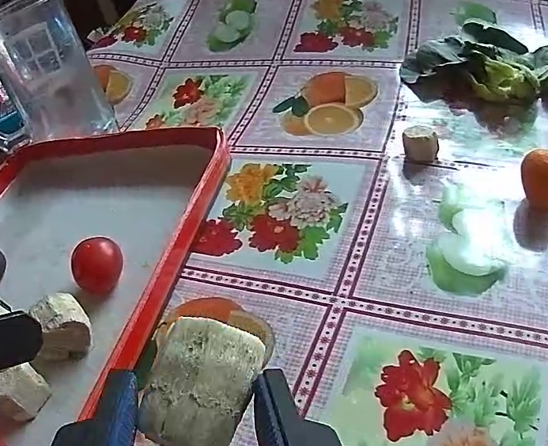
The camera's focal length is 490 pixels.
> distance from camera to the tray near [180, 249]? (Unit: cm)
26.4 cm
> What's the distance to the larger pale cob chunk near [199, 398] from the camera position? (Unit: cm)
10.9 cm
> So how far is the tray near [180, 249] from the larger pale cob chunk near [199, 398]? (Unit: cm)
16.1 cm
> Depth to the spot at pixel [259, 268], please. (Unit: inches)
10.6 in
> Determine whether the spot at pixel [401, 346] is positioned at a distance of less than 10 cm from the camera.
no
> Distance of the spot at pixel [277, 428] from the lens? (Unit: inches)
3.7 in
